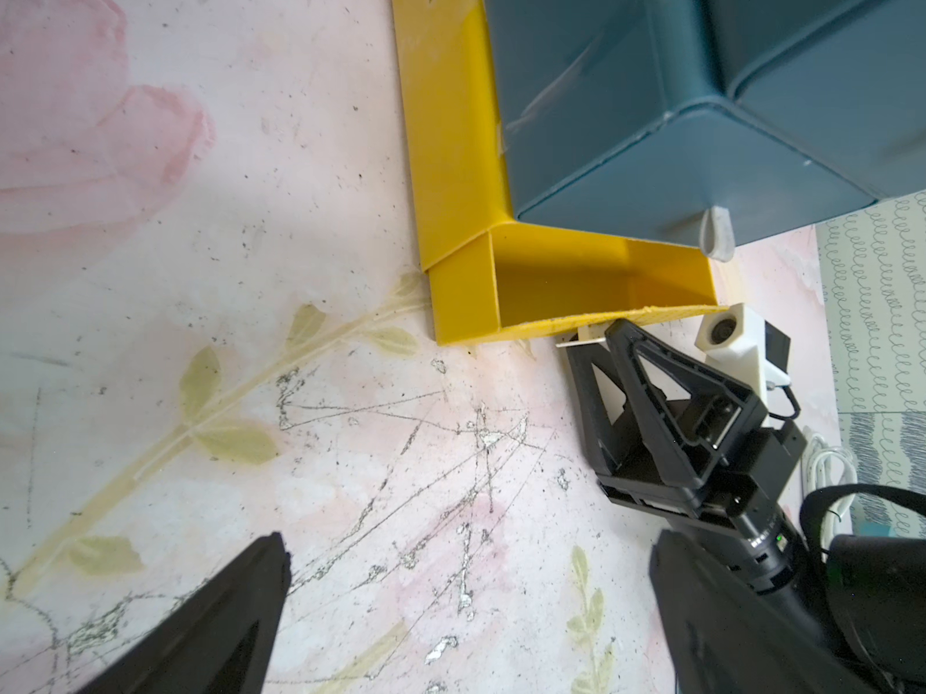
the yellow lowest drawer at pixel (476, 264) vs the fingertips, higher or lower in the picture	higher
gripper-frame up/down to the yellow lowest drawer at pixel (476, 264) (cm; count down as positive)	-4
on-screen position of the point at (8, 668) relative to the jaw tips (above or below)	below
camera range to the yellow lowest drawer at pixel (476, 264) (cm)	18
